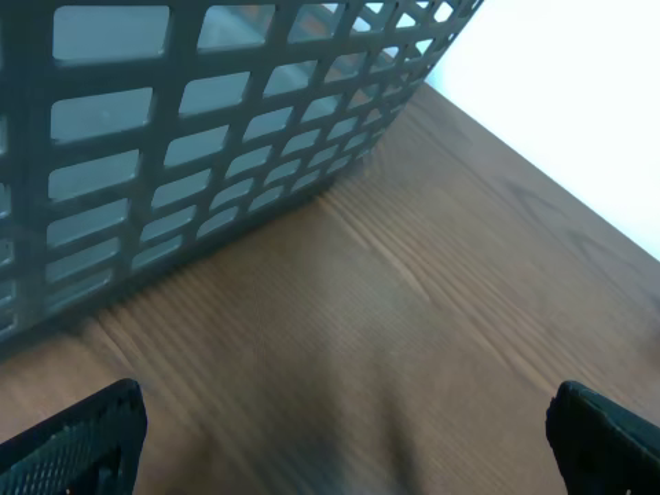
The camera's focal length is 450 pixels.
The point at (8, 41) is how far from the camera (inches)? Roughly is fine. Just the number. 3
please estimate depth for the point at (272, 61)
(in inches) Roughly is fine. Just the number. 6
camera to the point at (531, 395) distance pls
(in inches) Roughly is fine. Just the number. 12
